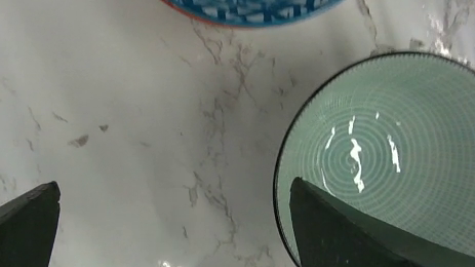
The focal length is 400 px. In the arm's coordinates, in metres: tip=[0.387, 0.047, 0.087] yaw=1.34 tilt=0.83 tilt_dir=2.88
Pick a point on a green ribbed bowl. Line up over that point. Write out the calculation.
Green ribbed bowl: pixel (396, 137)
Where the gripper would land: (172, 168)
Offset right in the picture ≈ 0.117 m
Offset up in the picture ≈ 0.017 m
Picture right, in the arm's axes = (cos(yaw), sin(yaw)) = (cos(1.34), sin(1.34)) = (0.229, 0.973)
Picture up, in the arm's axes = (-sin(yaw), cos(yaw)) = (-0.973, 0.229)
Move = offset right · picture right + offset up · picture up = 0.117 · (0.229, 0.973) + 0.017 · (-0.973, 0.229) = (0.010, 0.118) m
New position = tip + move = (0.387, 0.047) + (0.010, 0.118) = (0.397, 0.165) m
Distance to move = √(0.010² + 0.118²) = 0.118 m
Lined up before moving (within 0.02 m)? 0.118 ≥ 0.02, so no
